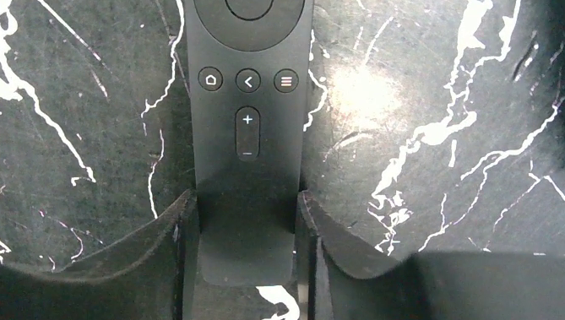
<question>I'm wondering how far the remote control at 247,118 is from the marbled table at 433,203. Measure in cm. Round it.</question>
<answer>About 9 cm</answer>
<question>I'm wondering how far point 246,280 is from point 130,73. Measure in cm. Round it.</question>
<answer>About 9 cm</answer>
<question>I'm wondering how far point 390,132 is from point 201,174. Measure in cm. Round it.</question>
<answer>About 7 cm</answer>
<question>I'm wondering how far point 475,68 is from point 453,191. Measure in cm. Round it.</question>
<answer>About 5 cm</answer>
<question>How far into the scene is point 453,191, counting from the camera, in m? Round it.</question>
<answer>About 0.15 m</answer>
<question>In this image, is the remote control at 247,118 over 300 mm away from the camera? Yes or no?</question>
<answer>No</answer>
